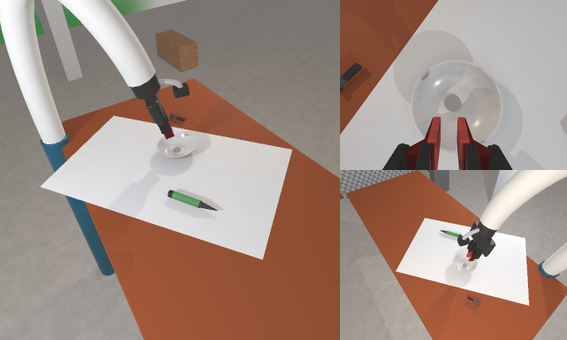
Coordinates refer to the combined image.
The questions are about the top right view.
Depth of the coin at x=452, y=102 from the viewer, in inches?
7.1 inches

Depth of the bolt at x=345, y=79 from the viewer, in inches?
7.0 inches

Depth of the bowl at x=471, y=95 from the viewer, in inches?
7.1 inches

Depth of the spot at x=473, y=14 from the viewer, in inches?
7.3 inches

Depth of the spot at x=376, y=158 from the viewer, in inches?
7.4 inches

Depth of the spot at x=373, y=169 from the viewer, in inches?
7.4 inches

